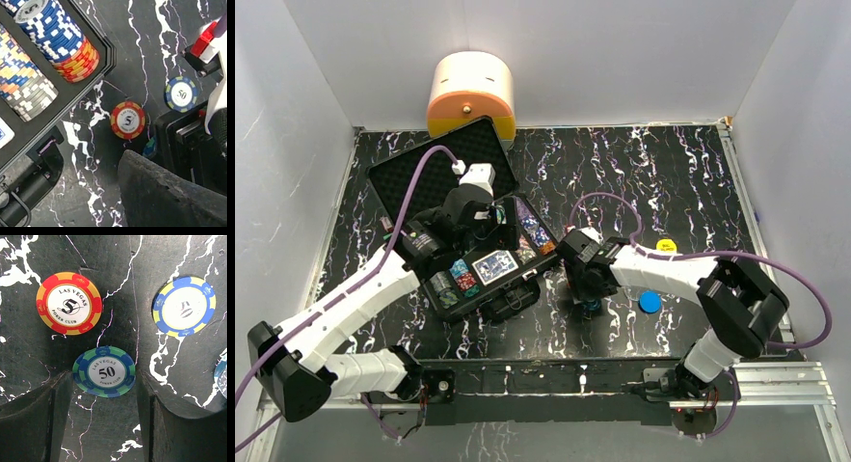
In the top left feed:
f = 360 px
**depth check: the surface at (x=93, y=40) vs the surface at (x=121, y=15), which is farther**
The surface at (x=121, y=15)

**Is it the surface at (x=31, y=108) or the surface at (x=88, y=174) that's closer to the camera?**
The surface at (x=31, y=108)

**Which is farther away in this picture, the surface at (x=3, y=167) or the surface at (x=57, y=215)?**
The surface at (x=57, y=215)

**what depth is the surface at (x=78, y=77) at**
31.0 centimetres

